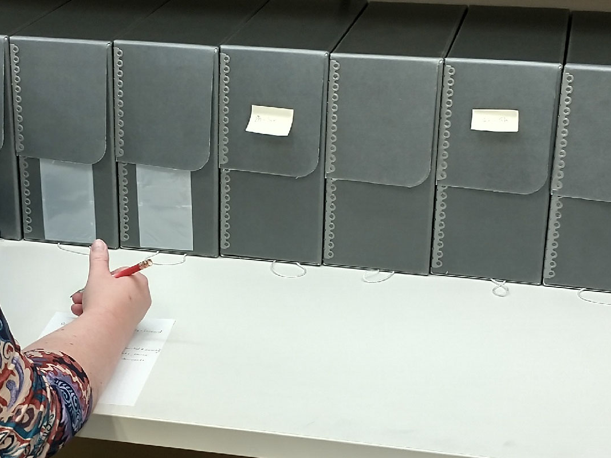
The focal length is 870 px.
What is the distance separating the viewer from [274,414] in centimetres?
98

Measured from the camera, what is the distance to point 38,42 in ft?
4.08

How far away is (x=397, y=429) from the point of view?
96 centimetres

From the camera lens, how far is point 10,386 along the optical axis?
785 mm

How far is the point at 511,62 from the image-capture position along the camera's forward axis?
3.75 ft

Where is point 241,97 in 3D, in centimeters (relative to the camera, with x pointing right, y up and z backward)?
(-9, 19, -123)

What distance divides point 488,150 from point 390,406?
0.40 m

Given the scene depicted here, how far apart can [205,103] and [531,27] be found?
1.66 ft

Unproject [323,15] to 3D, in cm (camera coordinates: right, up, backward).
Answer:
(3, 34, -138)

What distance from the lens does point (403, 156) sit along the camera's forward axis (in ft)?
3.98

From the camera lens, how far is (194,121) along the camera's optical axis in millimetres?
1247

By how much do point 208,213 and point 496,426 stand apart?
1.79 feet

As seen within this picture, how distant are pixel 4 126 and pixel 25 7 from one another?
23cm

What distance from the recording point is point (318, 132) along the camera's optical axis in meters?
1.22

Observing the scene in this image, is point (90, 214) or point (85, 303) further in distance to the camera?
point (90, 214)

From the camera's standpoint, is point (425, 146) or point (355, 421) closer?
point (355, 421)

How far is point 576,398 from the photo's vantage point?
1.02 meters

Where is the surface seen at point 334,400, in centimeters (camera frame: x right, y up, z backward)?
(3, -20, -100)

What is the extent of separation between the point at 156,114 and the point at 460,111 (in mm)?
432

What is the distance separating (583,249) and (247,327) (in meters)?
0.48
